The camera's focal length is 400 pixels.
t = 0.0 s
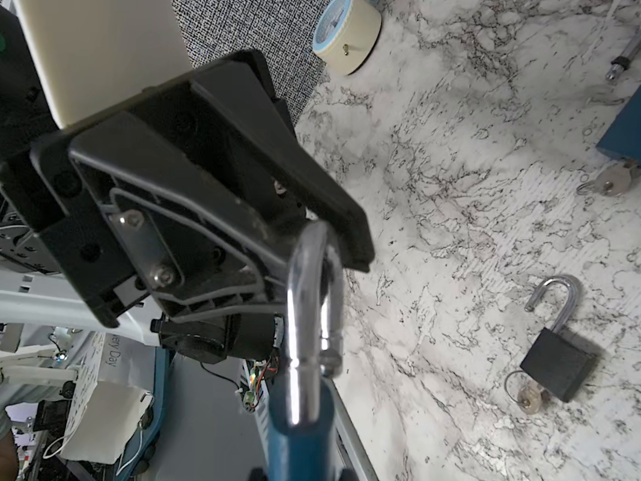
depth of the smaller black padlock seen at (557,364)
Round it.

23 cm.

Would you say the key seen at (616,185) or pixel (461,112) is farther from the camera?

Pixel (461,112).

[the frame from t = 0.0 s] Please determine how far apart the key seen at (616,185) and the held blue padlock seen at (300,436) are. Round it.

25 cm.

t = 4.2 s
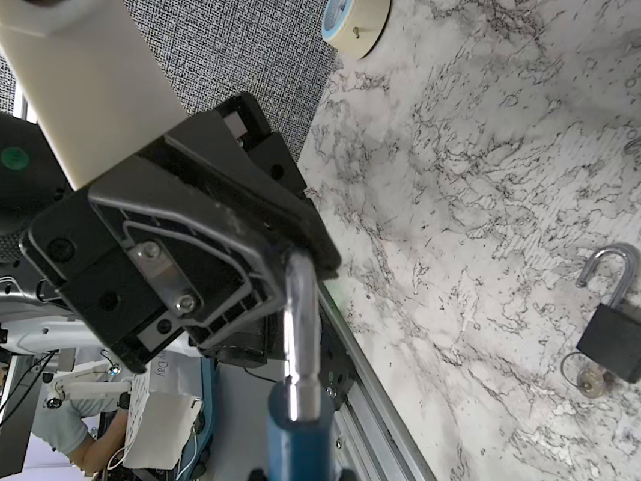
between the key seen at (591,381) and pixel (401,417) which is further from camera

Pixel (401,417).

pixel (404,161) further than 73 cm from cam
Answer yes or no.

No.

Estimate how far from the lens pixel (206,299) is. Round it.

14 cm.

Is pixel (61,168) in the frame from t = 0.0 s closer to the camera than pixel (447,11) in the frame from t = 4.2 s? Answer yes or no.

Yes.

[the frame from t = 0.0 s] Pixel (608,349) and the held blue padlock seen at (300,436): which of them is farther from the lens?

Pixel (608,349).

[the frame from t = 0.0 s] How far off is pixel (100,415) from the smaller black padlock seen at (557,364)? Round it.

85 cm.

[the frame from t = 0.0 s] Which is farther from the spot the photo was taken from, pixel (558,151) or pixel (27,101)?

Pixel (558,151).

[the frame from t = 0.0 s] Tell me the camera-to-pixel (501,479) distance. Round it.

24 cm.

